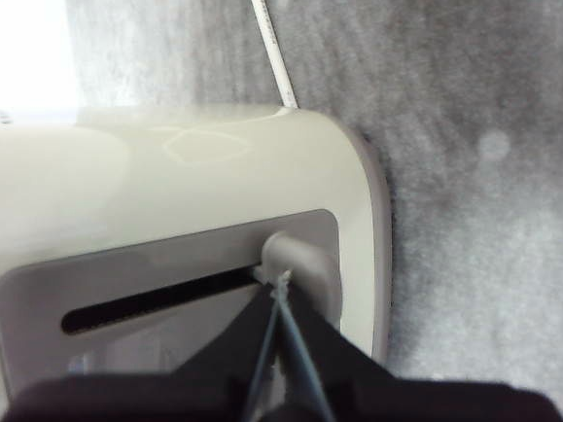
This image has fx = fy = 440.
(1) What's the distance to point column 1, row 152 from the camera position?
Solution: Around 12.0 centimeters.
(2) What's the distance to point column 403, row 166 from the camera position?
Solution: Around 18.8 centimeters.
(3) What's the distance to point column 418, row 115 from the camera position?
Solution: Around 17.7 centimeters.
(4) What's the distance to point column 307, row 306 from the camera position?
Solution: Around 11.1 centimeters.
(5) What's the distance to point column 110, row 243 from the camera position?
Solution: Around 12.0 centimeters.
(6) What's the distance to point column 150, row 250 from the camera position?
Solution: Around 12.5 centimeters.
